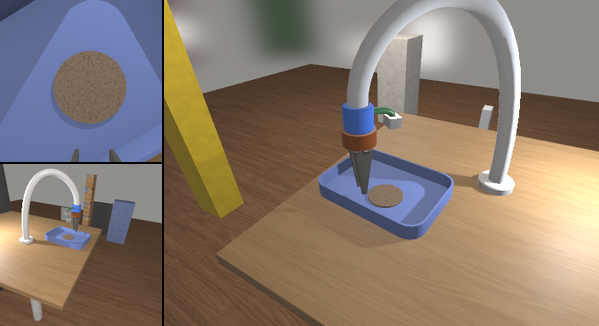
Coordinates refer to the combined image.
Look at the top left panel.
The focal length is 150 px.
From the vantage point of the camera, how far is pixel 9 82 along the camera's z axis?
0.182 metres

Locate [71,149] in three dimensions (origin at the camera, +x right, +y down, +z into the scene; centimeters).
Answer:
(-1.2, 8.7, 18.8)

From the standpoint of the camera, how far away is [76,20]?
0.177 meters

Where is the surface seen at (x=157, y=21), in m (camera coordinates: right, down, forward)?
(0.094, -0.072, 0.177)

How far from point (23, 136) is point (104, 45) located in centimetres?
15.3

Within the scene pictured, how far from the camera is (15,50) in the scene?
179 millimetres

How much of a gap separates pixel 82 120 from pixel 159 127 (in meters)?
0.096

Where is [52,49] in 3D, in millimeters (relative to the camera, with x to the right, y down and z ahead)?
(-34, -38, 179)

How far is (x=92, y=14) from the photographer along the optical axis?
17.7 cm

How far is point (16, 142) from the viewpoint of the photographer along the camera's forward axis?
0.187 m

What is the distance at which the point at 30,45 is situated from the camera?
0.179 meters

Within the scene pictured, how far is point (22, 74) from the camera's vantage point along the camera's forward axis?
0.181 m

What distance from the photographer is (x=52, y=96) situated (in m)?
0.183

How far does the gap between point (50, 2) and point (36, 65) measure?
0.076 meters

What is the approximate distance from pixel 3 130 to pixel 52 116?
64mm

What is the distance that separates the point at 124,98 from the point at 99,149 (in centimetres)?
7.3

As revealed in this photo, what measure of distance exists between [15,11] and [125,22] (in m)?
0.131

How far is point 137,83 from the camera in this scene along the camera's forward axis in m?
0.182
